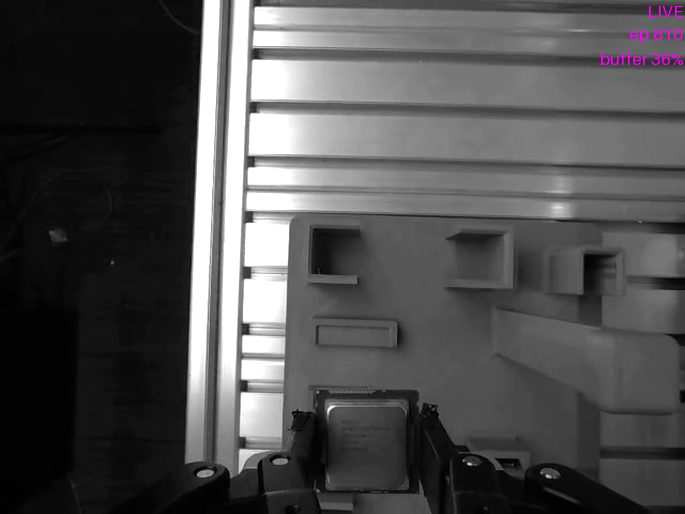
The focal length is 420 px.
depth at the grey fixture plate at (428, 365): 29.1 centimetres
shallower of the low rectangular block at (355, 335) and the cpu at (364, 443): the cpu
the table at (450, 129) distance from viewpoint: 30.4 centimetres
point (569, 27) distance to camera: 30.6 centimetres
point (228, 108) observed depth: 30.7 centimetres
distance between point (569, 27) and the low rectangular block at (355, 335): 27.2 centimetres
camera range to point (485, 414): 28.9 centimetres
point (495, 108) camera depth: 30.4 centimetres
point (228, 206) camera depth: 30.2 centimetres
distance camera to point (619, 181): 30.2 centimetres
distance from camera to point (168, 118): 119.6 centimetres
